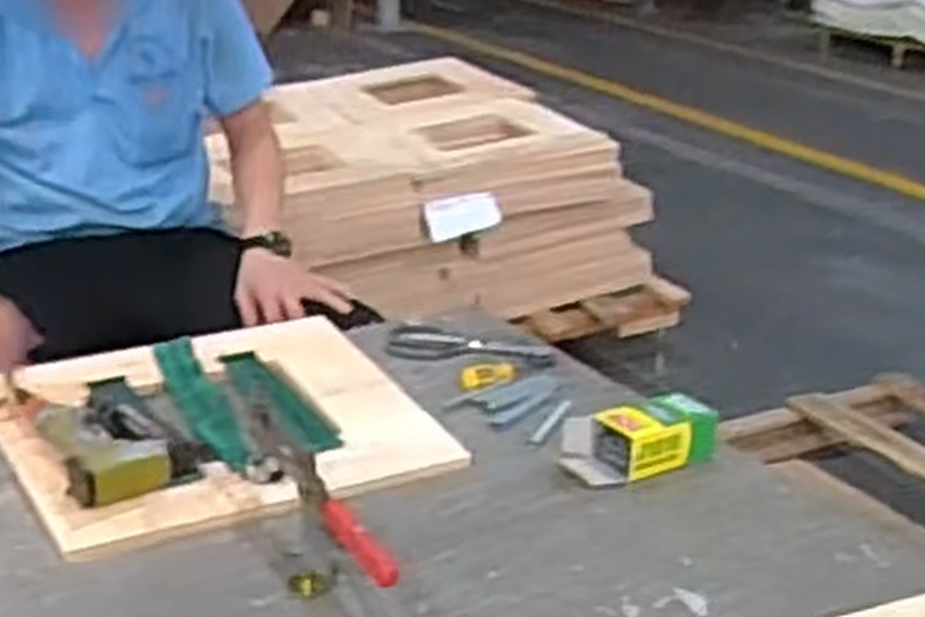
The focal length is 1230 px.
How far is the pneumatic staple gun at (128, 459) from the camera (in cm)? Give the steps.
Opposite edges: (30, 415), (202, 473)
Physical size across the view ≈ 18.4 cm
Apparent size = √((202 - 30)² + (473 - 415)²) = 182 px
Depth = focal length · physical size / apparent size = 1230 · 18.4 / 182 = 124.4 cm
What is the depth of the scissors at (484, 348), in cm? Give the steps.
Opposite edges: (386, 341), (551, 350)
Physical size across the view ≈ 20.5 cm
Apparent size = √((551 - 386)² + (350 - 341)²) = 165 px
Depth = focal length · physical size / apparent size = 1230 · 20.5 / 165 = 152.8 cm
